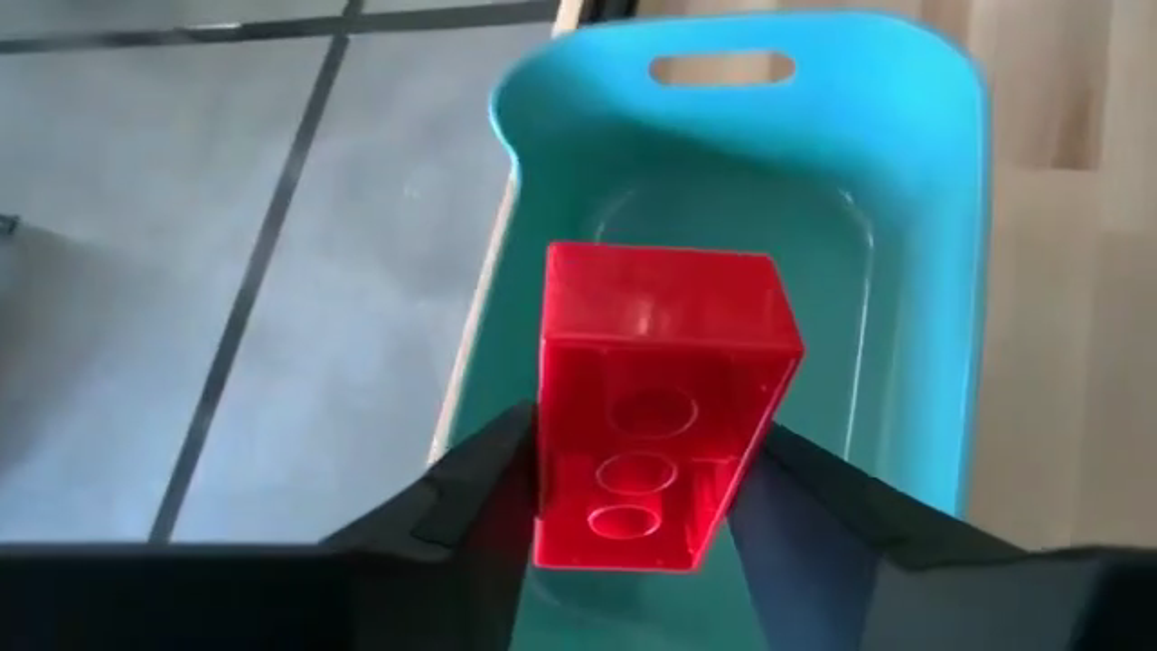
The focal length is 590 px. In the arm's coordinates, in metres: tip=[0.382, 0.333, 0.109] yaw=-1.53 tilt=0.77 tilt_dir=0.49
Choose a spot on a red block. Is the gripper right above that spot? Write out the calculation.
Red block: pixel (660, 407)
Where the gripper would land: (636, 433)
Offset right in the image ≈ 0.013 m
Offset up in the image ≈ -0.002 m
Image right, in the arm's axes = (cos(yaw), sin(yaw)) = (cos(-1.53), sin(-1.53)) = (0.041, -0.999)
Image up, in the arm's axes = (-sin(yaw), cos(yaw)) = (0.999, 0.041)
Move = offset right · image right + offset up · image up = 0.013 · (0.041, -0.999) + (-0.002) · (0.999, 0.041) = (-0.001, -0.013) m
New position = tip + move = (0.382, 0.333) + (-0.001, -0.013) = (0.381, 0.320) m
Distance to move = √((-0.001)² + (-0.013)²) = 0.013 m
Lined up (within 0.02 m)? 0.013 < 0.02, so yes
